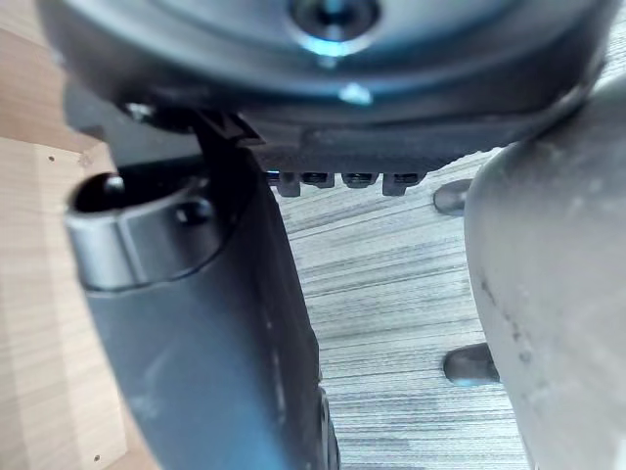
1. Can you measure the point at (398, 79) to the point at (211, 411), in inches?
Approx. 2.5 inches.
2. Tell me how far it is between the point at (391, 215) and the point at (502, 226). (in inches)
Approx. 22.9 inches.
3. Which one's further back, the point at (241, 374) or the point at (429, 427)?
The point at (429, 427).
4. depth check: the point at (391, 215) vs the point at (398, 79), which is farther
The point at (391, 215).
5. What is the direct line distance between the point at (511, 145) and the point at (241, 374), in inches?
Approx. 3.1 inches.
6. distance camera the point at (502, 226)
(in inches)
Approx. 2.7 inches.
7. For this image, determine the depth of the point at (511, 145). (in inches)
Approx. 2.8 inches.
